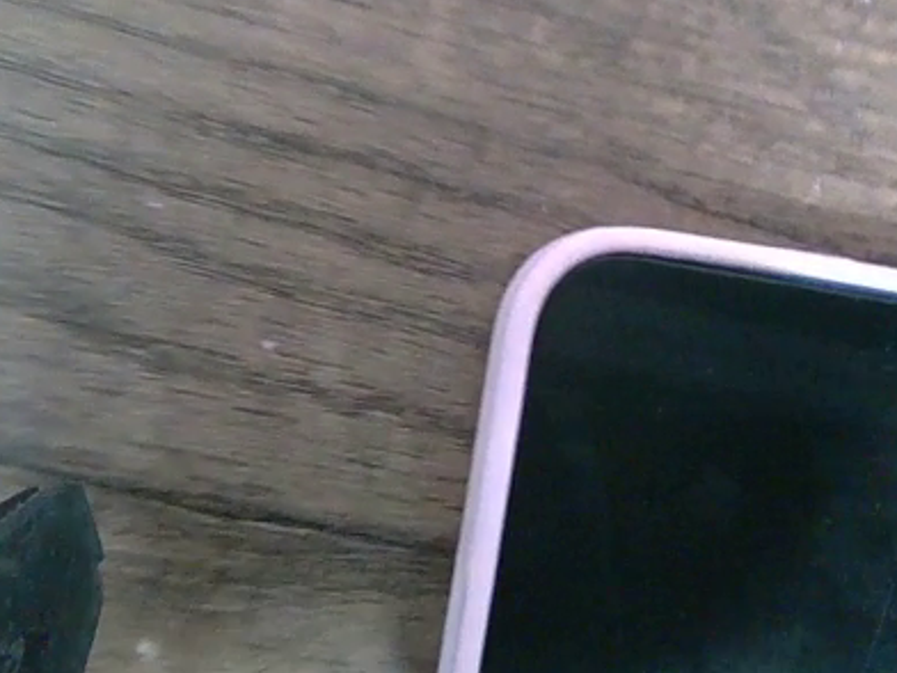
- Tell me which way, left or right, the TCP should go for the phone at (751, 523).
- Easy: right.
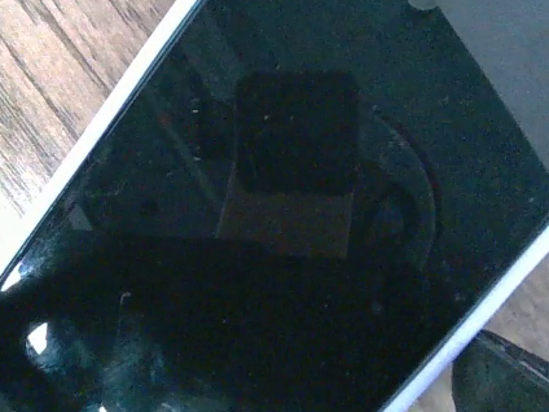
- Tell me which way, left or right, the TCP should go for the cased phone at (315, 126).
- Easy: right.
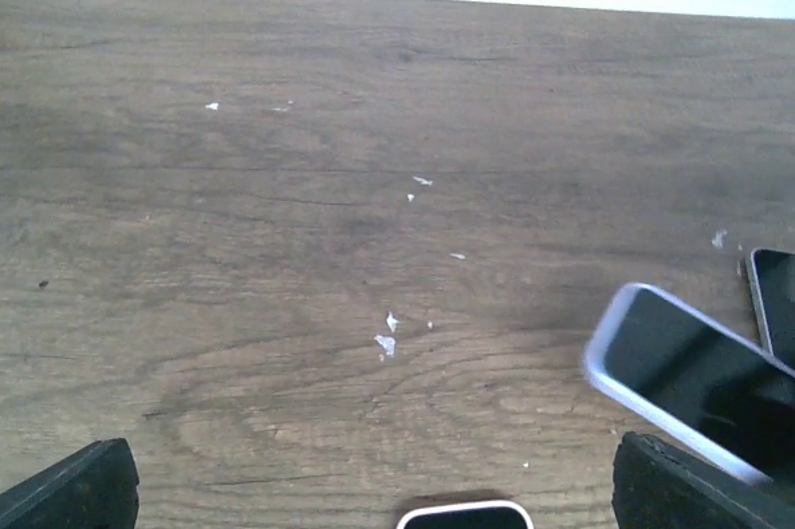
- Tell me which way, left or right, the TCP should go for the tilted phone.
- Easy: right.
